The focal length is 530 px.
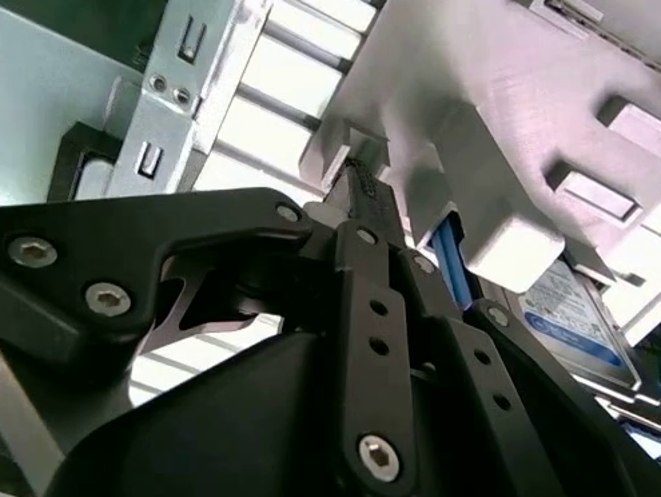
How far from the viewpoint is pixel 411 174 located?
334 mm

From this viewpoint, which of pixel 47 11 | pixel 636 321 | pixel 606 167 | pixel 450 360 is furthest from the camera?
pixel 636 321

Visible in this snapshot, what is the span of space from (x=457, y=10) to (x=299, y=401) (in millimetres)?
260

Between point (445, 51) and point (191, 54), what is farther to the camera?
point (445, 51)

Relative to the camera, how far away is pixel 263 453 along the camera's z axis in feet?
0.22

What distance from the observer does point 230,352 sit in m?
0.43

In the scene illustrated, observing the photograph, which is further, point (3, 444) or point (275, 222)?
point (275, 222)

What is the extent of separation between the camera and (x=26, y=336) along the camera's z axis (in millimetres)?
72

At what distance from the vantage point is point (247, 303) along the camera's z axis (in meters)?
0.11

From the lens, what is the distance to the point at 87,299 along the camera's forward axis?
0.243ft

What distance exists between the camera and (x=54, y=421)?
0.07 metres

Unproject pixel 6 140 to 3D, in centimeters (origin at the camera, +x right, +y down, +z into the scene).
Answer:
(-10.1, -3.4, 16.1)

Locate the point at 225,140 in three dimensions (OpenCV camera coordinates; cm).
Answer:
(-6.6, -6.7, 32.8)

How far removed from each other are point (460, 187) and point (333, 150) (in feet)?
0.27

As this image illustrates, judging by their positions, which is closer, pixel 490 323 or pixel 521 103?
pixel 490 323

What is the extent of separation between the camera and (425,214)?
322mm

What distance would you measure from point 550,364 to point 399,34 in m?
0.22

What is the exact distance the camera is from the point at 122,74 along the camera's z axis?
0.490ft

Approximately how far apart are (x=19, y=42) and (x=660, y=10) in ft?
0.99

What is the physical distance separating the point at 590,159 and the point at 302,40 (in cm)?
18.9

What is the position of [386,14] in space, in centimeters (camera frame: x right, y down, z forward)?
(3.0, -12.6, 28.1)

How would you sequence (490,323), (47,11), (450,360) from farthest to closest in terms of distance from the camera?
(47,11), (490,323), (450,360)
